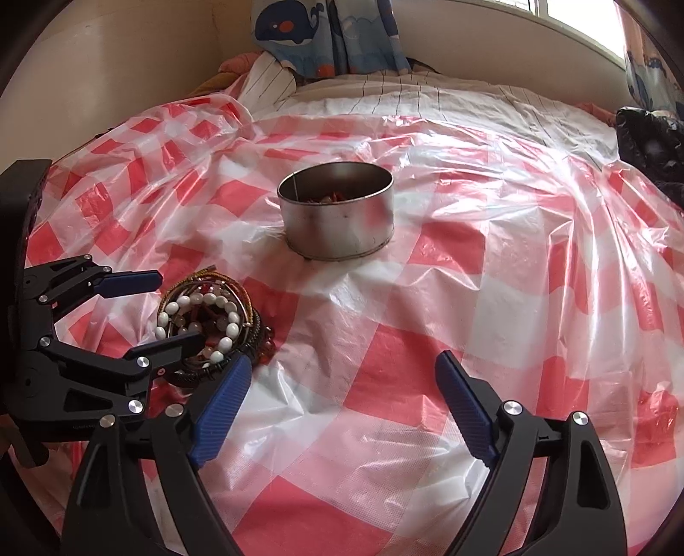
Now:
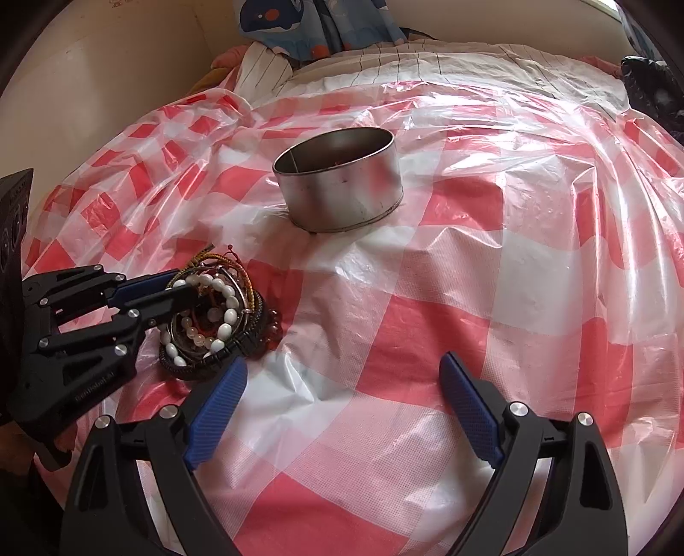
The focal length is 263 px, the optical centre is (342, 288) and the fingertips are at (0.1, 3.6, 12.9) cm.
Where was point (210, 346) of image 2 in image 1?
[209, 356]
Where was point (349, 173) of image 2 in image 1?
[350, 209]
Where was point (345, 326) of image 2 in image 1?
[336, 349]
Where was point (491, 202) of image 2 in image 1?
[473, 247]
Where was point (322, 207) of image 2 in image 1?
[321, 236]
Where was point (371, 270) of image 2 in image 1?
[362, 300]
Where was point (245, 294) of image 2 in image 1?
[243, 310]
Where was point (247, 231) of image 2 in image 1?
[245, 249]
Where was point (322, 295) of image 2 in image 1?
[315, 319]
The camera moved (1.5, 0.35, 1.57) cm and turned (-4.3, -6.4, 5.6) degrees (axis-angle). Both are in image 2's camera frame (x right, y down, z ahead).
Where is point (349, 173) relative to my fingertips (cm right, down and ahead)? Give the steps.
In image 1: (350, 209)
Lens distortion: small
Corrected for the turn = (350, 209) rotated by (4.3, 6.4, -5.6) degrees = (371, 184)
Shift in x = 371 - 349 = 22 px
Pixels from centre = 371 - 342 = 29 px
Depth = (focal length × move right - pixels from centre × move ahead) / shift = (263 × 1.5 - 29 × 1.57) / 22 = (394.5 - 45.53) / 22 = 348.97 / 22 = 15.9 cm
Right of the camera ≈ 0.4 cm
Down from the camera ≈ -7.4 cm
Offset = (right, down, depth) - fingertips = (0.4, -7.4, 15.9) - (0.1, 3.6, 12.9) = (0.3, -11.0, 3.0) cm
Would closing now pinch that exact spot? no
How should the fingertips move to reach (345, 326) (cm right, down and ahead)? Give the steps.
In image 1: (336, 349)
Lens distortion: small
Corrected for the turn = (336, 349) rotated by (4.3, 6.4, -5.6) degrees = (370, 328)
Shift in x = 370 - 345 = 25 px
Pixels from centre = 370 - 342 = 28 px
Depth = (focal length × move right - pixels from centre × move ahead) / shift = (263 × 1.5 - 28 × 1.57) / 25 = (394.5 - 43.96) / 25 = 350.54 / 25 = 14.0 cm
Right of the camera = (x - centre x) × depth / focal length = (345 - 342) × 14.0 / 263 = 0.2 cm
Down from the camera = (y - centre y) × depth / focal length = (326 - 288) × 14.0 / 263 = 2.0 cm
Offset = (right, down, depth) - fingertips = (0.2, 2.0, 14.0) - (0.1, 3.6, 12.9) = (0.1, -1.6, 1.1) cm
Would closing now pinch that exact spot? maybe
